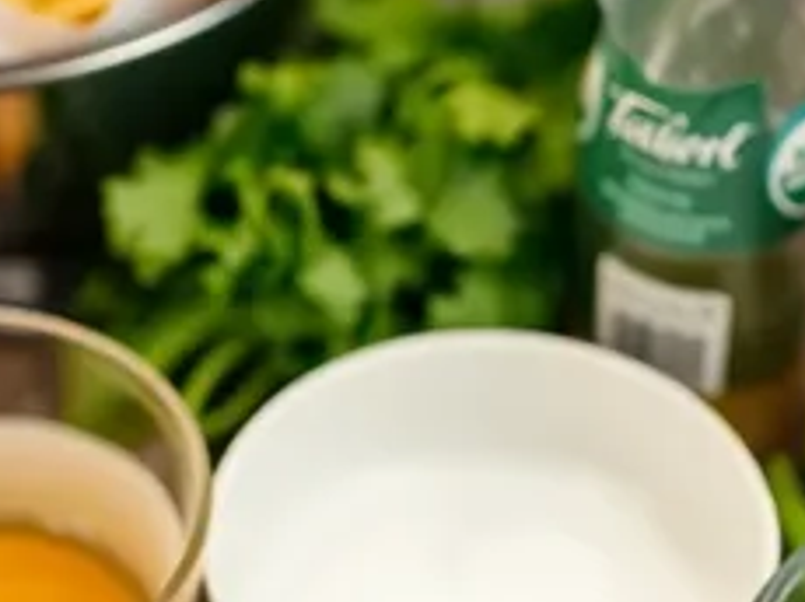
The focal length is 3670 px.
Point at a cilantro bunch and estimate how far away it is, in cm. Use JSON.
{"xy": [355, 194], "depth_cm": 83.5}
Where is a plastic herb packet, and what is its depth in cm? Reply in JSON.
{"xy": [708, 12], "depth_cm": 81.3}
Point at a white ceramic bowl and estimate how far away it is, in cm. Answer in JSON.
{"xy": [495, 551], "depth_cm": 82.1}
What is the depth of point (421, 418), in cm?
84.0
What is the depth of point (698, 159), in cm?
79.7
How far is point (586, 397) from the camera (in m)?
0.83
